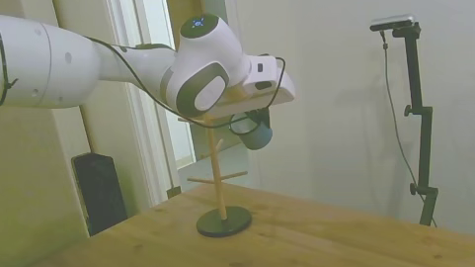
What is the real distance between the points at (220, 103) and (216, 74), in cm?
17.2
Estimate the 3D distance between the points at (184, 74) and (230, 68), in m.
0.09
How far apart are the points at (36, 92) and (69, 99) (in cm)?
4.4
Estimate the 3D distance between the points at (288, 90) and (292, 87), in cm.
2.8
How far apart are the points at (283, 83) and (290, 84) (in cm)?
3.5
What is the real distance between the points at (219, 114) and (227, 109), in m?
0.03
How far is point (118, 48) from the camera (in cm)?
65.5
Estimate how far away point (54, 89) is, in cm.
47.6
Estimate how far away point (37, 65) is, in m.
0.45
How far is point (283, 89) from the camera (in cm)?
78.3
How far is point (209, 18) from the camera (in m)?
0.66
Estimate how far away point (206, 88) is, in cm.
66.3
